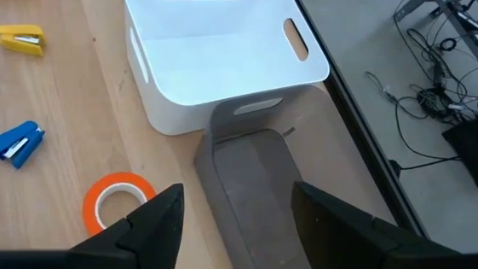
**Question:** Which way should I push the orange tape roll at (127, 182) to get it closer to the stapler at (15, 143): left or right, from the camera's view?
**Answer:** left

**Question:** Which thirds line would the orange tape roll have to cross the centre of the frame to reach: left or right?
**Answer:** right

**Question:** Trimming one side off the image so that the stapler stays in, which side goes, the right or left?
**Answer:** right

